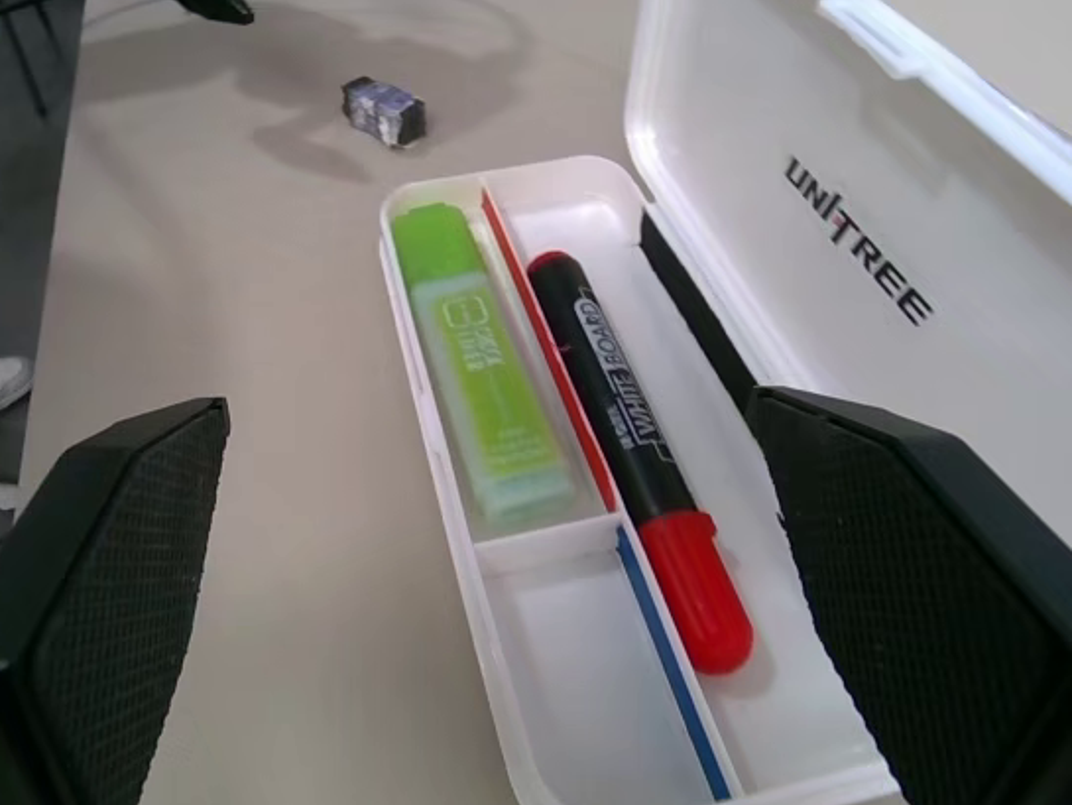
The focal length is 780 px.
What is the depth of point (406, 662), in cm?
17.7
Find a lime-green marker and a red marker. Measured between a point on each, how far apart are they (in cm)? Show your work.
Lime-green marker: pixel (480, 371), depth: about 20.9 cm
Red marker: pixel (638, 457), depth: about 18.6 cm
Offset across the image: about 4.2 cm
Depth offset = 20.9 - 18.6 = 2.3 cm
Distance = sqrt(offset across the image^2 + depth offset^2) = sqrt(4.2^2 + 2.3^2) = 4.8 cm
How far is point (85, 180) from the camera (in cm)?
32.0
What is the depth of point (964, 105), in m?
0.125
